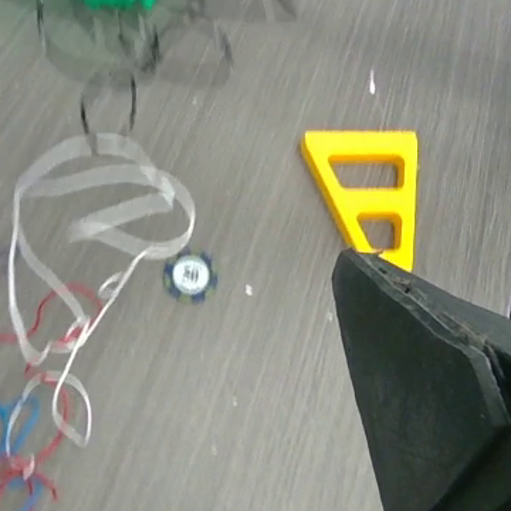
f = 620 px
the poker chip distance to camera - 46 cm
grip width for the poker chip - 4 cm
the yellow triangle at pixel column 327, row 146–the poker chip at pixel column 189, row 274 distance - 16 cm
